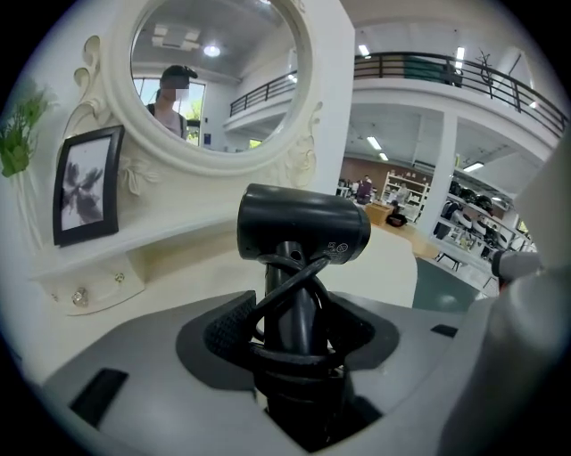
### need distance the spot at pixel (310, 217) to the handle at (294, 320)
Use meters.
0.083 m

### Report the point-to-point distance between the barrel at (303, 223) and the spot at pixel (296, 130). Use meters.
0.363 m

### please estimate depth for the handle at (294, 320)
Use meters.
0.081 m

